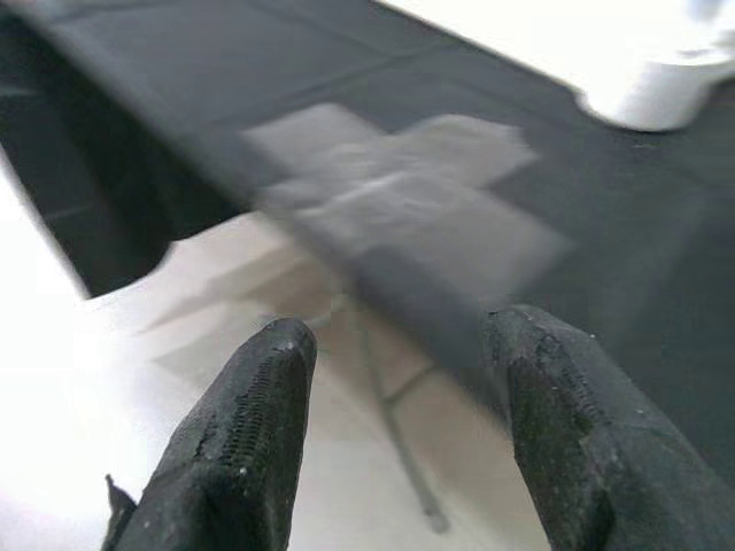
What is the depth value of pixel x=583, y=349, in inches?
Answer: about 2.9 in
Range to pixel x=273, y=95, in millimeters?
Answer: about 417 mm
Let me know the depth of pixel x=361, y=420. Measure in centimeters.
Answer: about 91.4 cm
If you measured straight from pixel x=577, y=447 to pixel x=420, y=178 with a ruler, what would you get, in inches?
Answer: about 11.1 in
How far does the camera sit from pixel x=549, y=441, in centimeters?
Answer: about 7.1 cm
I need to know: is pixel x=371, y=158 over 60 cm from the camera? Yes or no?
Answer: no
